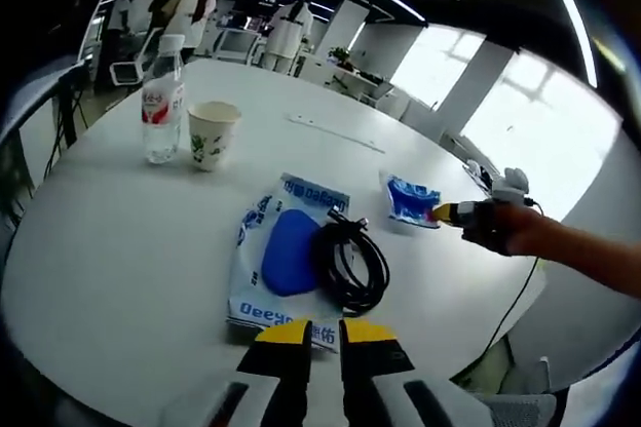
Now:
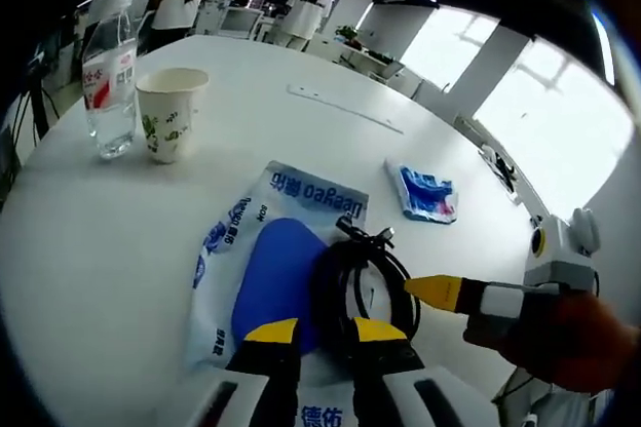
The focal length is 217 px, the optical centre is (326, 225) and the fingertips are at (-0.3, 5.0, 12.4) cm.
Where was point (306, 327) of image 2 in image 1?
[308, 276]
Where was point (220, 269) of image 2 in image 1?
[253, 238]
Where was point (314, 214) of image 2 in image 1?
[313, 207]
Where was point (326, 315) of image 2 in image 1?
[321, 267]
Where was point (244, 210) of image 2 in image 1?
[268, 204]
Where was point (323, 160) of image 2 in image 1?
[319, 173]
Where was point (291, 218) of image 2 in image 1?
[297, 209]
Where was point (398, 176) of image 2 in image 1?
[386, 185]
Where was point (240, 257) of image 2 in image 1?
[265, 232]
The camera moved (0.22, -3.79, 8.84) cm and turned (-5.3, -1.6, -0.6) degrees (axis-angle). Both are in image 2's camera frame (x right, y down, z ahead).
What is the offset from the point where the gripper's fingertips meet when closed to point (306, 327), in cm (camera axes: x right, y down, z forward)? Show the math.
Same point in image 1: (308, 276)
Lens distortion: too large to triangulate
Estimated depth ~ 13.2 cm
Right of the camera ~ -1.3 cm
Down from the camera ~ 6.8 cm
From the fingertips = (right, down, depth) - fingertips = (-1.3, 6.8, 13.2) - (-0.3, 5.0, 12.4) = (-1.0, 1.8, 0.8) cm
Between the fingers? maybe
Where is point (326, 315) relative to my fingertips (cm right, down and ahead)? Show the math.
Same point in image 1: (321, 267)
Lens distortion: small
Without the rotation = (321, 267) rotated by (5.3, 1.6, 0.6) degrees = (327, 246)
Parallax in y = 246 - 315 = -69 px
Pixels from centre = 246 - 225 = 21 px
Depth = (focal length * move down - pixels from centre * move ahead) / parallax = (217 * (-3.79) - 21 * 8.84) / (-69) = (-822.43 - 185.64) / (-69) = -1008.07 / (-69) = 14.6 cm
Right of the camera ~ 0.0 cm
Down from the camera ~ 6.5 cm
From the fingertips = (right, down, depth) - fingertips = (0.0, 6.5, 14.6) - (-0.3, 5.0, 12.4) = (0.3, 1.5, 2.2) cm
Between the fingers? no
